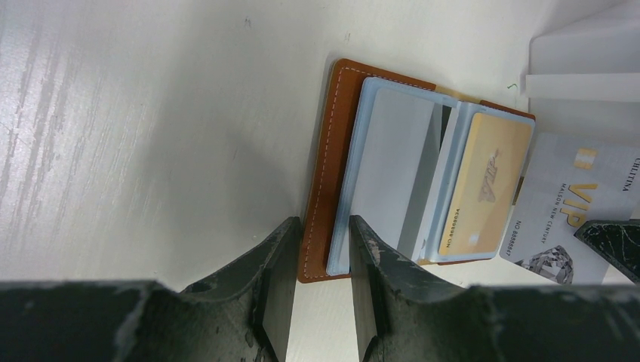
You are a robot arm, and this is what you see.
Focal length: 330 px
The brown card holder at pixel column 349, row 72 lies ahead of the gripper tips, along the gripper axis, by 3.9 cm.
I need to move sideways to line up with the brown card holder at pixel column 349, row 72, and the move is 1.2 cm right.
